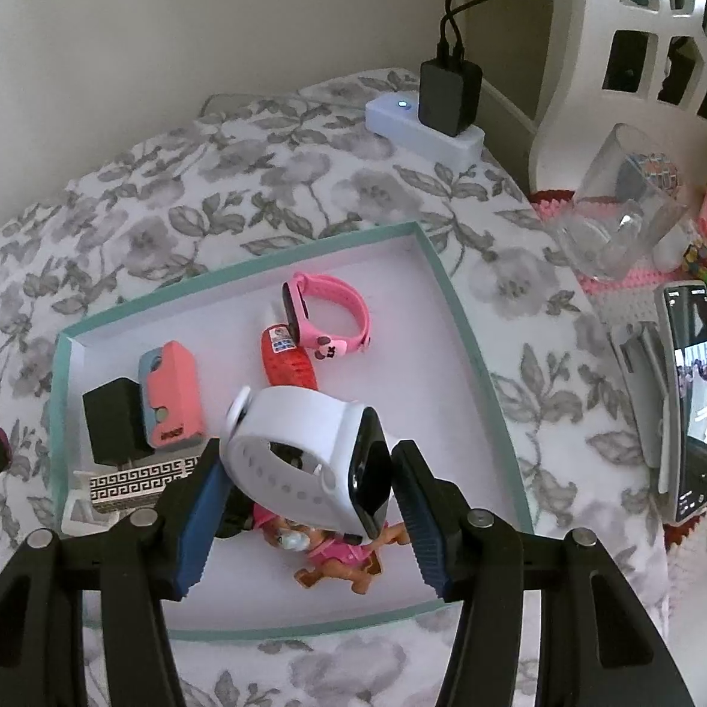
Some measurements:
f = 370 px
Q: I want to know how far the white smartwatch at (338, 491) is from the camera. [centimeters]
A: About 8.7 cm from the camera.
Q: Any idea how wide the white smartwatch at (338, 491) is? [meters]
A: That'd be about 0.051 m.
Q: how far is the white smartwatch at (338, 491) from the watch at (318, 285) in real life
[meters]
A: It's about 0.172 m.
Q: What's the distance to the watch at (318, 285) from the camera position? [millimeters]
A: 241 mm, roughly.
